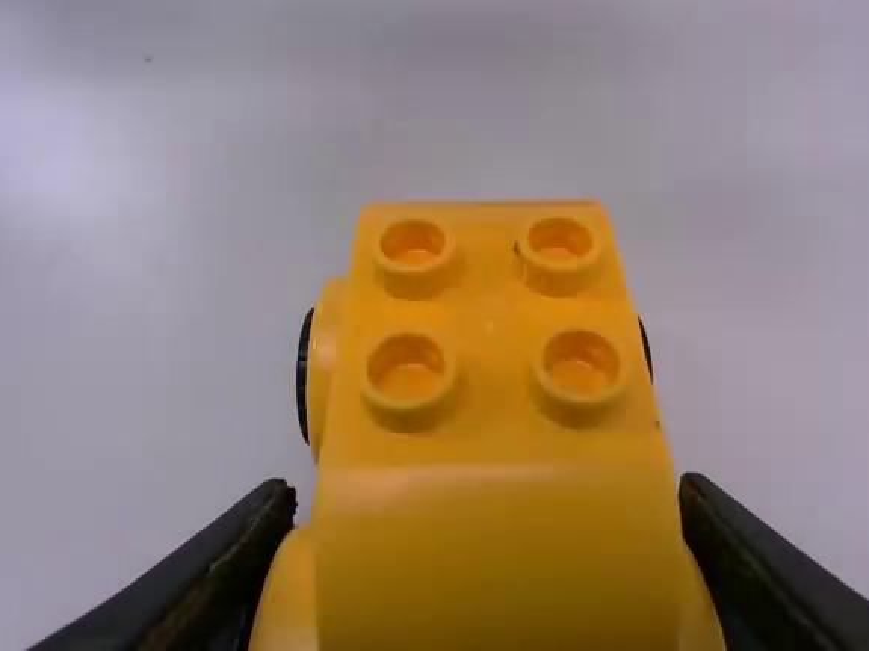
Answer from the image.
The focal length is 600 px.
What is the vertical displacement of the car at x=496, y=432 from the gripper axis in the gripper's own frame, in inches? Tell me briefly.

Just 1.3 in up.

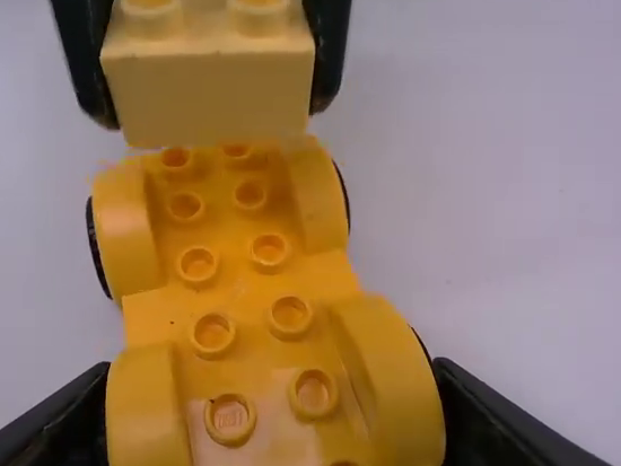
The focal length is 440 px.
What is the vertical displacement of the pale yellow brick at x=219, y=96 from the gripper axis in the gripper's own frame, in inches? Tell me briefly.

Just 2.4 in up.

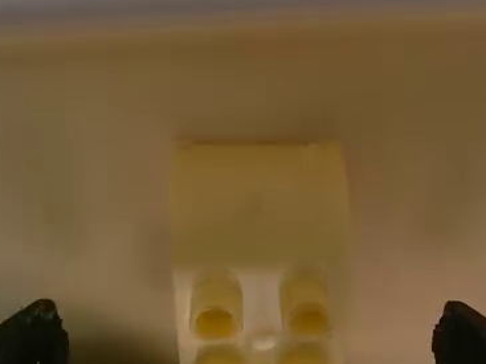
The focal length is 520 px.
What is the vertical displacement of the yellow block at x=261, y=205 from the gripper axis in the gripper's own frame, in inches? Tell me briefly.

Just 0.8 in up.

